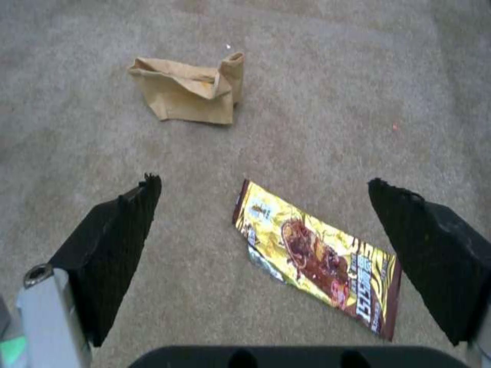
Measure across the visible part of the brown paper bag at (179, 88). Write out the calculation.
True size ≈ 16.6 cm
Endpoints: (140, 88), (241, 88)
Apparent size = 241 - 140 = 101 px
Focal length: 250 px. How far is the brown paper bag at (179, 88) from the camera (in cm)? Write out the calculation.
Distance = focal length * true size / apparent size = 250 * 16.6 / 101 = 41.1 cm
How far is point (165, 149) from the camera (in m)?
0.397
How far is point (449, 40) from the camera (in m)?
0.525
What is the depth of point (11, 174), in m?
0.378
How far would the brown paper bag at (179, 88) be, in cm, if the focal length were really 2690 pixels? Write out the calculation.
Distance = focal length * true size / apparent size = 2690 * 16.6 / 101 = 442.1 cm
